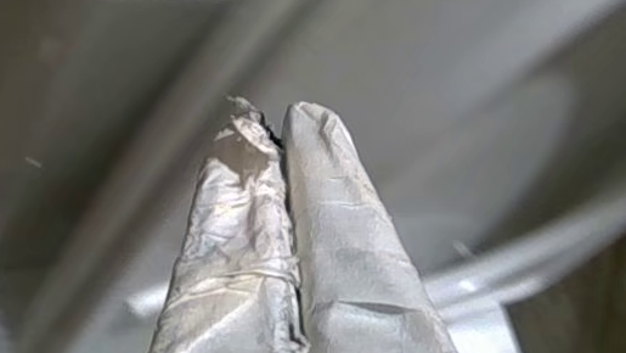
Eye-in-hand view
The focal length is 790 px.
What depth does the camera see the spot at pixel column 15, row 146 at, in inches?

12.5 inches.

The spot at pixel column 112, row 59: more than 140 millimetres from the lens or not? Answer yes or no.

Yes.

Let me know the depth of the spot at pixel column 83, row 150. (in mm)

316 millimetres.

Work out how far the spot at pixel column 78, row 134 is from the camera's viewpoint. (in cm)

30.5 centimetres.

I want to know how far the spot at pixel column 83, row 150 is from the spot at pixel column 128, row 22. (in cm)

8.4 centimetres.

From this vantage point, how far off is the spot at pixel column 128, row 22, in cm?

25.1 centimetres.

